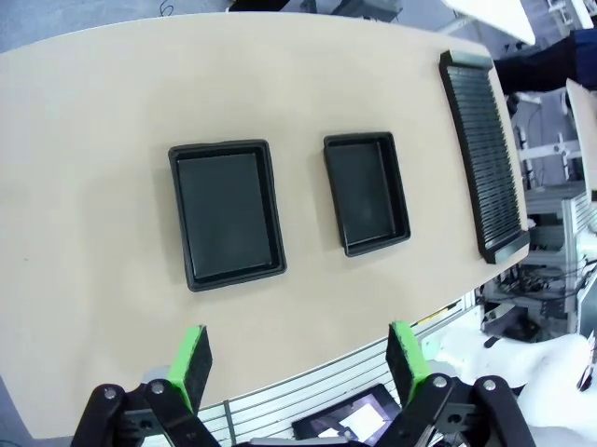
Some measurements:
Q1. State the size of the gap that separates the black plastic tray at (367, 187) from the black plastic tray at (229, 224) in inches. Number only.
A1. 3.5

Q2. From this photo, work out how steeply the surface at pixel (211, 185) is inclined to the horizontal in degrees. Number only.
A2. 0

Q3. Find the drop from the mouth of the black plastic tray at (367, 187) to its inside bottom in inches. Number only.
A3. 1.2

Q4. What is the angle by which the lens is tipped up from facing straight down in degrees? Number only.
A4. 24

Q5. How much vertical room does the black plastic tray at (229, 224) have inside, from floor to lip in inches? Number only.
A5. 1.1

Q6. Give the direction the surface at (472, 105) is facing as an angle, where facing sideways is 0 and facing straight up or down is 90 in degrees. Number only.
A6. 89

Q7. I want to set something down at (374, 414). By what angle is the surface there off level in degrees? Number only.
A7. 57

